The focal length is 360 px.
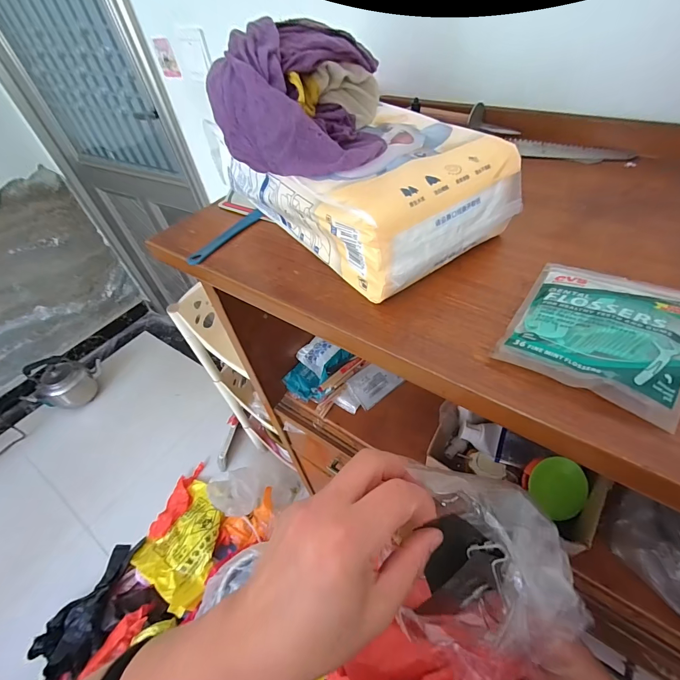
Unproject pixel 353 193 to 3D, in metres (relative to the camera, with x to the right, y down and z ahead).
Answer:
(0.011, -0.110, 0.276)

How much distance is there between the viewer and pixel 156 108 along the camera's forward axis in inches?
38.19

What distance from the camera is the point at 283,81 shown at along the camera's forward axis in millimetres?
305

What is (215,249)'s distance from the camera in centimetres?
39.1

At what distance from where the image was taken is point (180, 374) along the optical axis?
6.176 feet

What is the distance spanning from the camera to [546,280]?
28.9 centimetres

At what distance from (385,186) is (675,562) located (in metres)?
0.51

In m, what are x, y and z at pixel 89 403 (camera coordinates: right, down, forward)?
(-1.217, 0.316, 1.770)

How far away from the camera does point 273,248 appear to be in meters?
0.38

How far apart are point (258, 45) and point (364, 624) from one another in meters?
0.41

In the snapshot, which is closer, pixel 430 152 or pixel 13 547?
pixel 430 152

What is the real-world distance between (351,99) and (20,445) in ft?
6.77

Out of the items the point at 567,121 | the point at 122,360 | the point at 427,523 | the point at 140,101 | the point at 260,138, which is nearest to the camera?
the point at 427,523

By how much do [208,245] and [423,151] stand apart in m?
0.24

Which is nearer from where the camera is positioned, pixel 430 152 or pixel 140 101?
pixel 430 152

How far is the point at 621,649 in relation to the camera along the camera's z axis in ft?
1.33

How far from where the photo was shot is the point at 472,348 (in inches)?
10.01

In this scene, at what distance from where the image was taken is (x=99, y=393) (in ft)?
5.94

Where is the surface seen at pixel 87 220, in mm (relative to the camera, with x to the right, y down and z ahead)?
(-1230, -577, 1826)

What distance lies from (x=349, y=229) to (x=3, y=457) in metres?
2.08

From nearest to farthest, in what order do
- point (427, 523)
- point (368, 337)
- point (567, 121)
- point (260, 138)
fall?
point (427, 523), point (368, 337), point (260, 138), point (567, 121)

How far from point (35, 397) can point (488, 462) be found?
204.7 cm

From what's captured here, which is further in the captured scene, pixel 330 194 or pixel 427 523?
pixel 330 194
